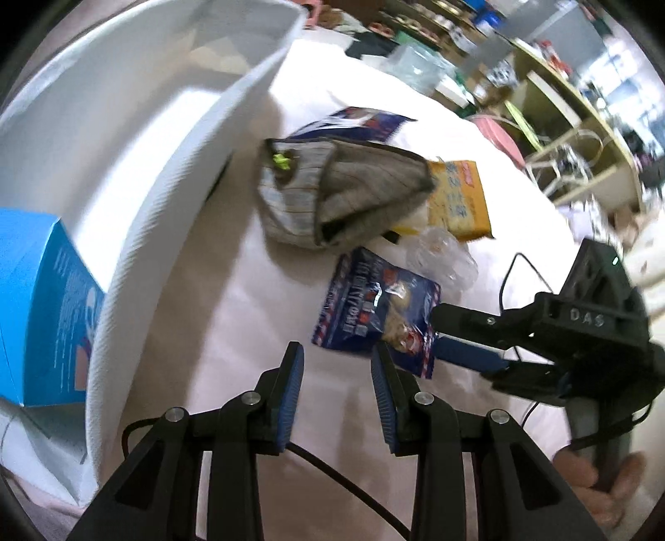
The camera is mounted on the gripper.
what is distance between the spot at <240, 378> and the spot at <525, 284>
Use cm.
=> Approx. 33.7 centimeters
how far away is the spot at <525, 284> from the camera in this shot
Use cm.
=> Approx. 27.1 centimeters
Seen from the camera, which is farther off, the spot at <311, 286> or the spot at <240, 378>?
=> The spot at <311, 286>
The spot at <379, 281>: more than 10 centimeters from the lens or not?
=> Yes
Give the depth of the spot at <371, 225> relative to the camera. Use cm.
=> Approx. 14.8 centimeters
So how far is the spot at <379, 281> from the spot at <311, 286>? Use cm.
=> Approx. 4.3 centimeters
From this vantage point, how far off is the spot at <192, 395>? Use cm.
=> Approx. 11.0 centimeters
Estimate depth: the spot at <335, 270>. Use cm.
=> Approx. 16.3 centimeters
